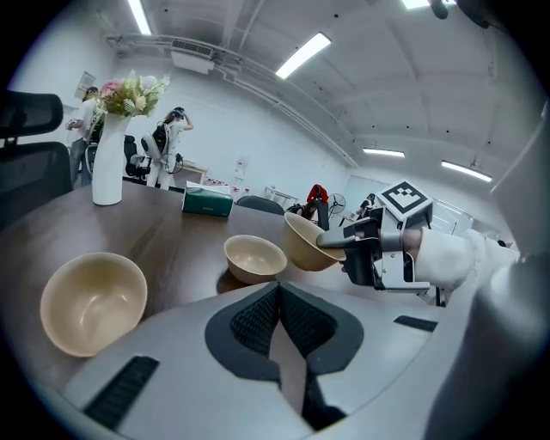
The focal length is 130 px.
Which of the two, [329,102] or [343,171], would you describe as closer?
[329,102]

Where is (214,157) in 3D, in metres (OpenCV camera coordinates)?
(-1.390, -1.390, 2.625)

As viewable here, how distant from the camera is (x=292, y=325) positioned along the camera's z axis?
81 mm

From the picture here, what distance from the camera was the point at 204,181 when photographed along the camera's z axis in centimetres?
262.9

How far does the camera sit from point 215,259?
0.757 ft

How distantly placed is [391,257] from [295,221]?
0.163 metres

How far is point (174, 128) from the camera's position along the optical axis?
4.221ft

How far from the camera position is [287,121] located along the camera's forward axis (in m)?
2.992

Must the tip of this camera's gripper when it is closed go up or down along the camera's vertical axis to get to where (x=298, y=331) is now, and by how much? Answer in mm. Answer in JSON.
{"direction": "down", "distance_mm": 27}

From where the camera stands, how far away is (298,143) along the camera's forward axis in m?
3.352

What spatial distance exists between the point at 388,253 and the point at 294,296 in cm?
14.2

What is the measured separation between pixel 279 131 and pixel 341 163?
2632mm

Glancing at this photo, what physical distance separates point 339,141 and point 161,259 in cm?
480.3

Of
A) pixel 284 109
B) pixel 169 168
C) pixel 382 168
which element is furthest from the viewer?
pixel 382 168

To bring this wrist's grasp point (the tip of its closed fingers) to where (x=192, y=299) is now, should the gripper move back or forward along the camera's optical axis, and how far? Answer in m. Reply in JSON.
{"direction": "forward", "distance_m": 0.030}

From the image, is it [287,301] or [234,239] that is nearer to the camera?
[287,301]

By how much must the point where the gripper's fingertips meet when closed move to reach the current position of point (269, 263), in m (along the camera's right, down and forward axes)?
(-0.021, 0.038, 0.148)

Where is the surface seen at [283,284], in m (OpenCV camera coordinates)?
(0.006, 0.053, 0.099)

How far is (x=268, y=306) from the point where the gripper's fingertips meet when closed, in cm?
3.0

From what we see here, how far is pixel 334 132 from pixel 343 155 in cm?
78.2

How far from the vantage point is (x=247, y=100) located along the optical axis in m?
2.414

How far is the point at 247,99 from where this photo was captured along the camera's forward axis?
94.40 inches

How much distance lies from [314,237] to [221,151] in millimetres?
3156

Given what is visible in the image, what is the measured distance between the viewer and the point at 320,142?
3626mm

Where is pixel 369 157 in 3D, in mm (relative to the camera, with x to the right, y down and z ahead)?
(3483, -2296, 3986)

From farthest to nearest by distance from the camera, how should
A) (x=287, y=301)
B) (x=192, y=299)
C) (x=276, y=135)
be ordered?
(x=276, y=135)
(x=192, y=299)
(x=287, y=301)
